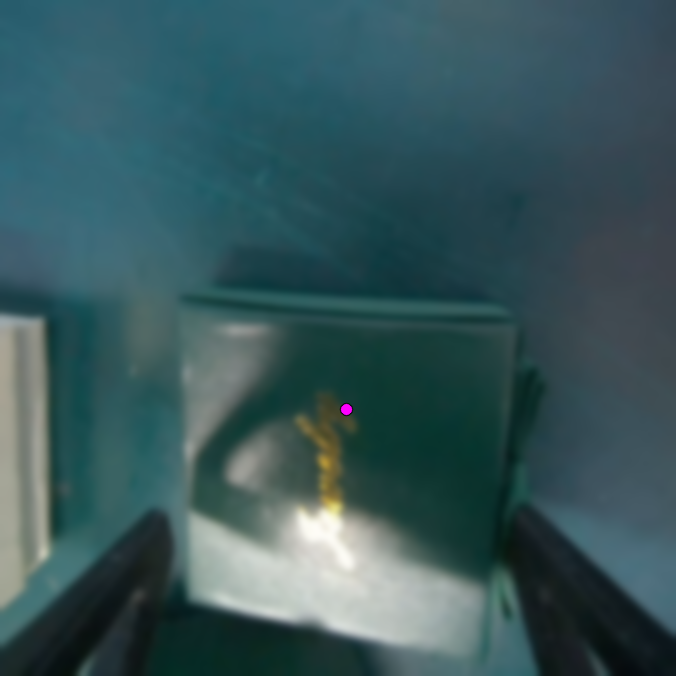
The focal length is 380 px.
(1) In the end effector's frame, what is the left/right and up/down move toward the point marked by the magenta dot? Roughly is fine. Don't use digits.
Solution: Left zero centimetres, up three centimetres.
